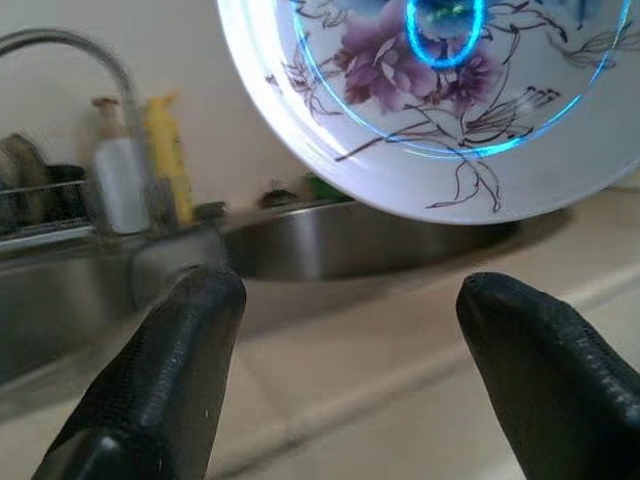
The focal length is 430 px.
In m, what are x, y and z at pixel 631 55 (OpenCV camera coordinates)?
(0.128, -0.076, 0.173)

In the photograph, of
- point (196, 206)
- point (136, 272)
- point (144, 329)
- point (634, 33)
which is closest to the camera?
point (144, 329)

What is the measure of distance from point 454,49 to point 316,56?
63 mm

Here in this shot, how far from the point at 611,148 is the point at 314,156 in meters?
0.125

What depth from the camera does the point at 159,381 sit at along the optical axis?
61 mm

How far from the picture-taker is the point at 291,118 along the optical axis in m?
0.197

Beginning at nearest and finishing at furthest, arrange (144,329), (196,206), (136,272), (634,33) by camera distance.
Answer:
(144,329), (634,33), (136,272), (196,206)

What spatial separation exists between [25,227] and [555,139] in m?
0.631

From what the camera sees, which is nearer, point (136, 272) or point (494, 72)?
point (494, 72)

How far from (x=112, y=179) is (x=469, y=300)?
615mm

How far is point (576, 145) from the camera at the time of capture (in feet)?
0.591

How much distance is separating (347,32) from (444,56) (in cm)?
4.6

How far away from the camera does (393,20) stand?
0.192 metres

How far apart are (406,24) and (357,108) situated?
1.68 inches

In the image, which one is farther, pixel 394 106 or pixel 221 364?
pixel 394 106

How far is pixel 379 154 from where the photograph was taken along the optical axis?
0.650 feet

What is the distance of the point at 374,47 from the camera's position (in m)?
0.196

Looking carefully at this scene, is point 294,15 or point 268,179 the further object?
point 268,179

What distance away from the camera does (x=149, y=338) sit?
68mm

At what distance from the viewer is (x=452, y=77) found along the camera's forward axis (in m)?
0.192

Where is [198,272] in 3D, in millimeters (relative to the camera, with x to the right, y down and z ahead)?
(-27, 7, 96)

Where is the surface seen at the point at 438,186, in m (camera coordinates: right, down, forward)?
(0.053, -0.024, 0.187)

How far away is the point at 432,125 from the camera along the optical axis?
0.641 ft
